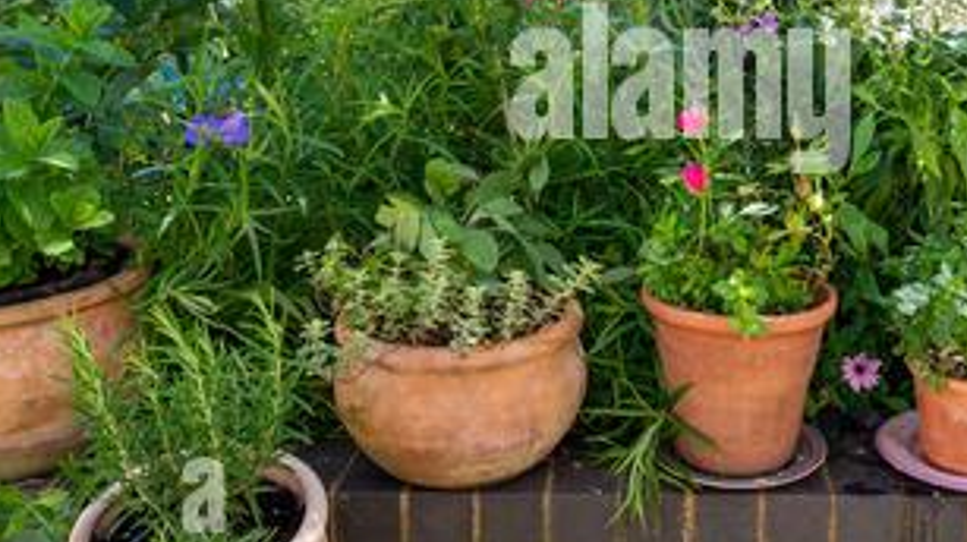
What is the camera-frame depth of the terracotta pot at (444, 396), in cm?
192.4
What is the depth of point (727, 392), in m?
2.004
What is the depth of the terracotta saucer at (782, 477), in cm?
204.1
